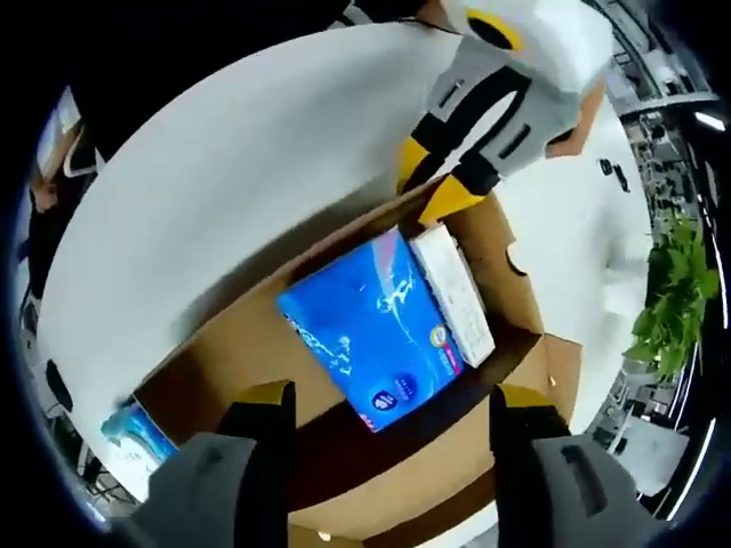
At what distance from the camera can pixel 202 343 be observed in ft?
0.566

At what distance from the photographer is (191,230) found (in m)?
0.167

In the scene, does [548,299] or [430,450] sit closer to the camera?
[430,450]

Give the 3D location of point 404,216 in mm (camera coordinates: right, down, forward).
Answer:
(17, -48, 179)

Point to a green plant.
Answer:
(668, 299)

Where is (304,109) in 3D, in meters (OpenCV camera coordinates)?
(-0.078, -0.172, 0.190)

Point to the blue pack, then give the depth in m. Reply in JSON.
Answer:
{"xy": [368, 330], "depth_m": 0.160}

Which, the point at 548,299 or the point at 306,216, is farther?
the point at 548,299

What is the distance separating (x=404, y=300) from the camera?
0.166m

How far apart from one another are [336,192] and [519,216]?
0.239 metres

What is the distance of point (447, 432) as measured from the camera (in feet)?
0.496

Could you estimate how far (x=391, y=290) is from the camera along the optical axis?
0.534 feet

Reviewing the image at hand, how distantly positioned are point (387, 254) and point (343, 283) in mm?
36

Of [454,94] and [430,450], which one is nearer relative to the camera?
[454,94]

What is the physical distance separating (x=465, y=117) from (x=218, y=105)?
0.240 metres

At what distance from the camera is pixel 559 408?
0.631 ft

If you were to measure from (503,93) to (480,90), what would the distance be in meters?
0.017

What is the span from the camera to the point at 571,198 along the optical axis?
33.3cm

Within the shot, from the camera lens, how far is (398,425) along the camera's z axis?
17.3 cm
